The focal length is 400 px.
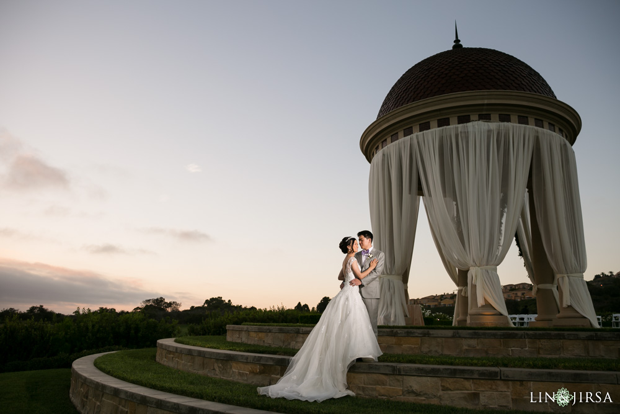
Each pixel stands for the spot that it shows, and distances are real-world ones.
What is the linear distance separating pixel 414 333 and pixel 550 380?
3.12 metres

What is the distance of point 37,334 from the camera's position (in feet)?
47.3

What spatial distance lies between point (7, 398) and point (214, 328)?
9.40 metres

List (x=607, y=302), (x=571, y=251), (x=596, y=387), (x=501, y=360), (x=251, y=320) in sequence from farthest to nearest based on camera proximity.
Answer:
(x=607, y=302), (x=251, y=320), (x=571, y=251), (x=501, y=360), (x=596, y=387)

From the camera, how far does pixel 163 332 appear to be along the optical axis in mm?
17891

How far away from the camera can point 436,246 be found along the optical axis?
643 inches

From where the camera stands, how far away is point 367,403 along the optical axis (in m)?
5.65

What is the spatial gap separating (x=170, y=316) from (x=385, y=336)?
14377mm

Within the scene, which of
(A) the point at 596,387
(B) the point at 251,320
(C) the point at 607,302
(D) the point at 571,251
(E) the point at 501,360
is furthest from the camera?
(C) the point at 607,302

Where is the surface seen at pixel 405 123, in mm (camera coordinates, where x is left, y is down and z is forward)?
(-3291, -2894, 13938)

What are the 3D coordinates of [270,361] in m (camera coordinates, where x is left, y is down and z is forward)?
(0.71, 2.78, 7.27)

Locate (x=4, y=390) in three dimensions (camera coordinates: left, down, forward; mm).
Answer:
(6942, 4172, 9164)

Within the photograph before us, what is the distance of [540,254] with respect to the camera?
575 inches

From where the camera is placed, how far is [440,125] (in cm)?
1317

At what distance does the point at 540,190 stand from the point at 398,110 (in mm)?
5310

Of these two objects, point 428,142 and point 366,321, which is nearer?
point 366,321

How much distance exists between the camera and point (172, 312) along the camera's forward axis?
22.8 metres

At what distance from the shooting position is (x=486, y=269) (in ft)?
37.7

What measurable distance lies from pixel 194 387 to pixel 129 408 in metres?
1.01

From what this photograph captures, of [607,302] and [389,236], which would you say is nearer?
[389,236]

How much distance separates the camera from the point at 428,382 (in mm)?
5832

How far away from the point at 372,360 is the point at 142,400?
370 cm

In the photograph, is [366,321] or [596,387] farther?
[366,321]
